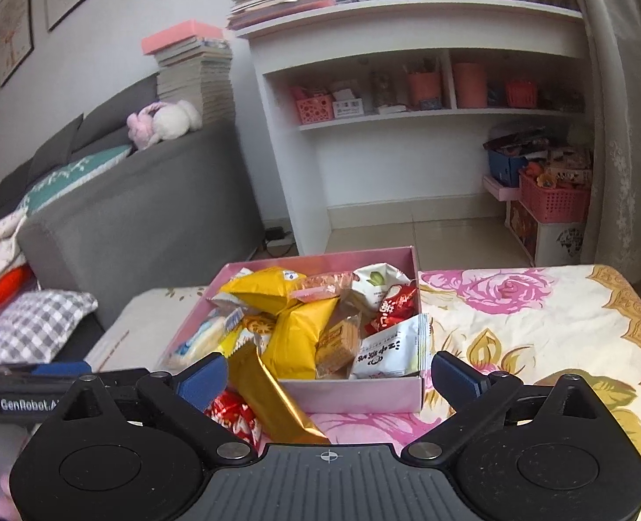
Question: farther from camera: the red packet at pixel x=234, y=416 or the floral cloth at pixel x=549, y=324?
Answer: The floral cloth

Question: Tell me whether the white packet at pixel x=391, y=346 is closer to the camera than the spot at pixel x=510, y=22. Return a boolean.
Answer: True

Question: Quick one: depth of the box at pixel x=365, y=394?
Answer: 23.6 centimeters

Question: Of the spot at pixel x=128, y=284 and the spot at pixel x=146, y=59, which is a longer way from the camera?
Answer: The spot at pixel x=146, y=59

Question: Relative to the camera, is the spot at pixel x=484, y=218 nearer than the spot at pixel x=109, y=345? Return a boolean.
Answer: False

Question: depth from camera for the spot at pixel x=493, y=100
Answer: 86.3 centimeters

